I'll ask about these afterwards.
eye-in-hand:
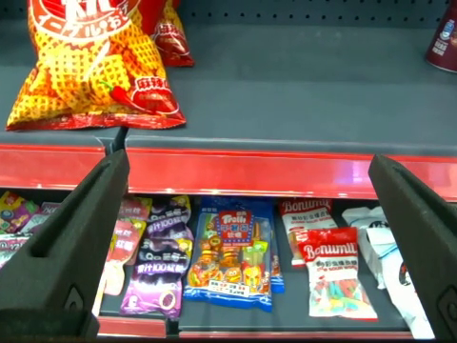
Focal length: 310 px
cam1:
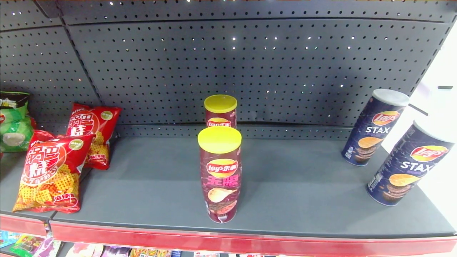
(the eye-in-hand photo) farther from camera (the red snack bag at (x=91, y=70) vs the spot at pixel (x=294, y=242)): The spot at pixel (x=294, y=242)
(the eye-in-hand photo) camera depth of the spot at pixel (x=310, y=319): 19.5 in
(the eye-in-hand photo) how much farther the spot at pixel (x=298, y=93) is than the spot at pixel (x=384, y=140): 1.8 in
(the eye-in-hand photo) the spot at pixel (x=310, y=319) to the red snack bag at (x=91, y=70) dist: 18.6 in
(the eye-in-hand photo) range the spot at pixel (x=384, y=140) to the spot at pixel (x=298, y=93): 3.5 in
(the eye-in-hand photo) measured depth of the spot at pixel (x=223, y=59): 13.6 in
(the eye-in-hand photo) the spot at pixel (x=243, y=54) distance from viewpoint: 14.0 in
